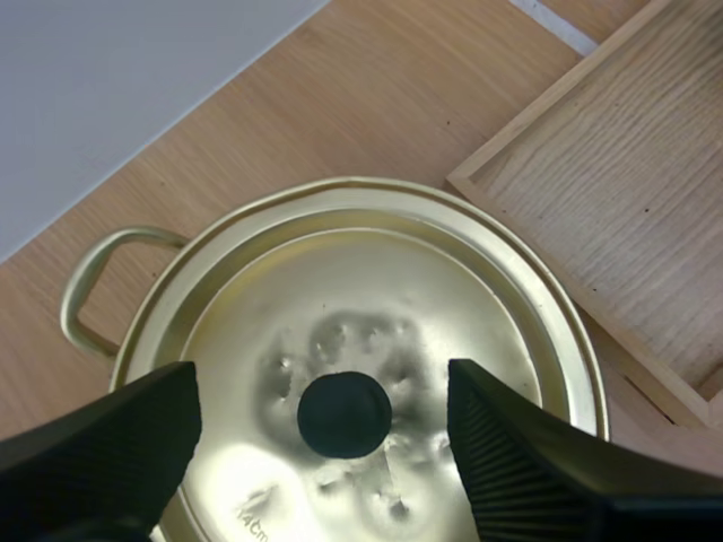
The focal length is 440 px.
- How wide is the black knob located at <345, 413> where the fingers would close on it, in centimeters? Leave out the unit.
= 3.0
